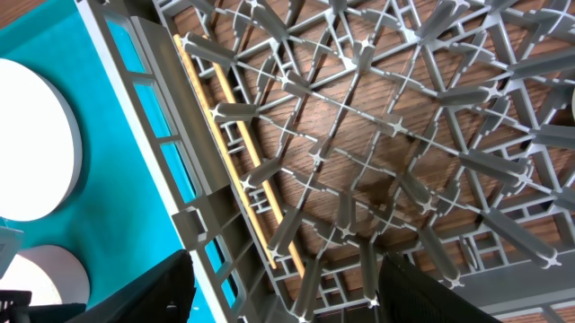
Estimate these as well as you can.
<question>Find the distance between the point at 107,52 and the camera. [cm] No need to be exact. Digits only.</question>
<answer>20</answer>
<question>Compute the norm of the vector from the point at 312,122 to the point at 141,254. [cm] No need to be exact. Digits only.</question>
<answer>25</answer>
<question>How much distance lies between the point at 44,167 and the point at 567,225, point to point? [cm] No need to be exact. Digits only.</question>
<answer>53</answer>
